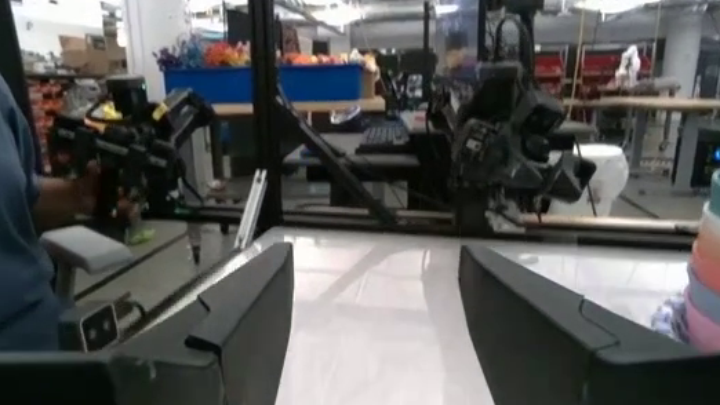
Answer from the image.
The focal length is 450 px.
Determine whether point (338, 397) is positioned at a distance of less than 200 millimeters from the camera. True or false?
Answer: false
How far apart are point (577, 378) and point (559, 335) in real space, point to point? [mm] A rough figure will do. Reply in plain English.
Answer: Straight line: 6 millimeters.
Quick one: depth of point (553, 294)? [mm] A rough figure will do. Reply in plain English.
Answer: It's roughly 78 millimeters from the lens.
